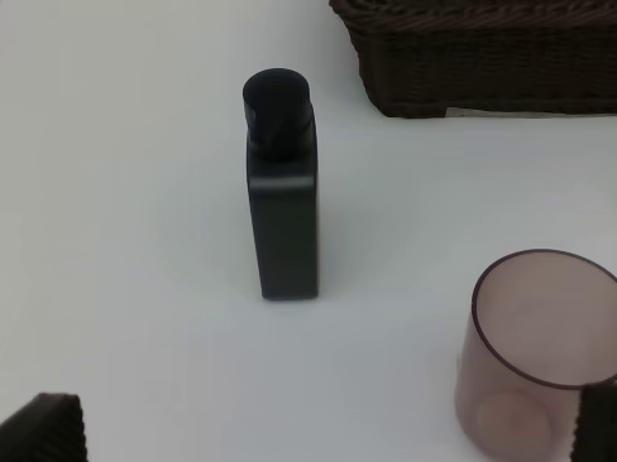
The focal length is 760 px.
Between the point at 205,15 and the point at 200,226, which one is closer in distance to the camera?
the point at 200,226

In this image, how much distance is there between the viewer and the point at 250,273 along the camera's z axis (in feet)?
1.480

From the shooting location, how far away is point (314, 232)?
0.379 metres

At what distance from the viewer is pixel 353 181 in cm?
49.6

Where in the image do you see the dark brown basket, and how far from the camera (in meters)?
[517,56], 0.474 meters

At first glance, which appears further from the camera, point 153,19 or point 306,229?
point 153,19

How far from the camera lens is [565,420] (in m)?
0.317

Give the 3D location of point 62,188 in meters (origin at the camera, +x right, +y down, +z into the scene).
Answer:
(-0.159, -0.027, 0.497)

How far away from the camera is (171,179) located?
0.500 meters

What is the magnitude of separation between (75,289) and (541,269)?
0.263 m

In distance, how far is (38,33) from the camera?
0.600 metres

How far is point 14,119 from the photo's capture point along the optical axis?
539mm

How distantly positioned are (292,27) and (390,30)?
165 millimetres

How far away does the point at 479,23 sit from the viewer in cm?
44.4

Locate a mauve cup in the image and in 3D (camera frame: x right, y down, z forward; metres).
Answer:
(549,354), at (0.114, 0.058, 0.364)

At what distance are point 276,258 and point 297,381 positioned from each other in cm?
6.7

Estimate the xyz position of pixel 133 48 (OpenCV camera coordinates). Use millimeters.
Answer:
(-134, -139, 587)

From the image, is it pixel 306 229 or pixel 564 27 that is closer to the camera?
pixel 306 229

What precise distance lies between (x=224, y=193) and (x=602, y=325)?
0.825ft

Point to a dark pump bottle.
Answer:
(281, 189)
